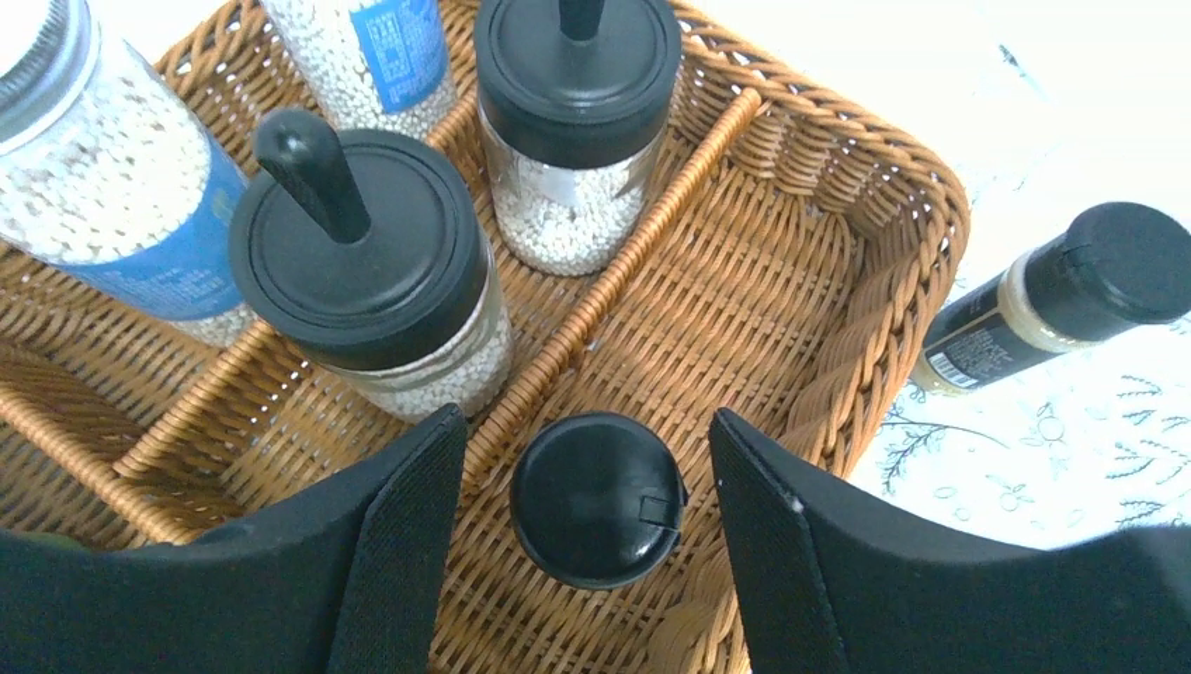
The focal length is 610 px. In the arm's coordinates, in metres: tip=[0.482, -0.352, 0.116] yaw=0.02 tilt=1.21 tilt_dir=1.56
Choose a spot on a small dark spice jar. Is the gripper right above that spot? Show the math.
Small dark spice jar: pixel (1101, 284)
Going straight down, the gripper lands at: (589, 419)
Gap right in the picture ≈ 0.154 m
Gap up in the picture ≈ 0.044 m
Picture right, in the arm's axes = (cos(yaw), sin(yaw)) = (cos(0.02), sin(0.02)) = (1.000, 0.020)
Picture up, in the arm's axes = (-sin(yaw), cos(yaw)) = (-0.020, 1.000)
Move = gap right × picture right + gap up × picture up = 0.154 × (1.000, 0.020) + 0.044 × (-0.020, 1.000) = (0.153, 0.047) m
Goal = tip + move = (0.482, -0.352) + (0.153, 0.047) = (0.635, -0.305) m
Length of the move = √(0.153² + 0.047²) = 0.160 m
Lined up (within 0.02 m)? 0.160 ≥ 0.02, so no
